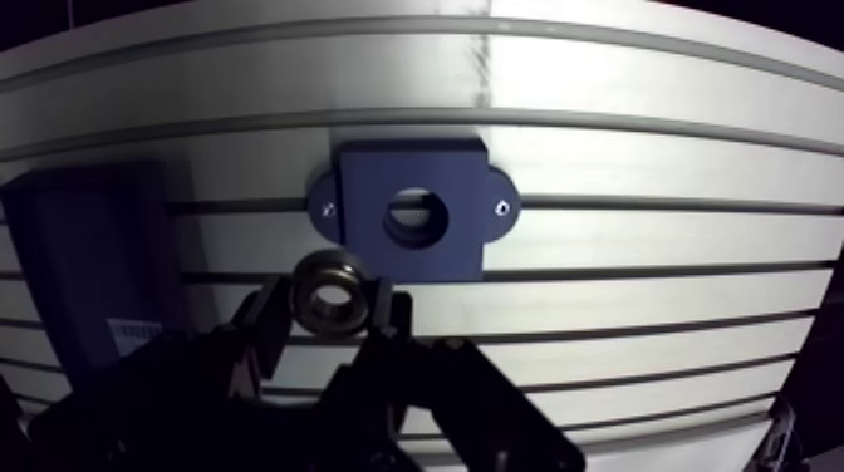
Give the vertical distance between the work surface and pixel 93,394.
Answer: 0.184 m.
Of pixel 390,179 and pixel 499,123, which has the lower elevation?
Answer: Pixel 499,123.
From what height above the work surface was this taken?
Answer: 0.256 m.
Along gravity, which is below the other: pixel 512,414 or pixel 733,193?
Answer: Pixel 733,193.
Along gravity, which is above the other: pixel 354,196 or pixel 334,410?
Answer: Pixel 334,410.
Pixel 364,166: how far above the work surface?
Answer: 0.024 m.
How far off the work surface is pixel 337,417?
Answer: 0.190 m.
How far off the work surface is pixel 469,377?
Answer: 0.169 m.
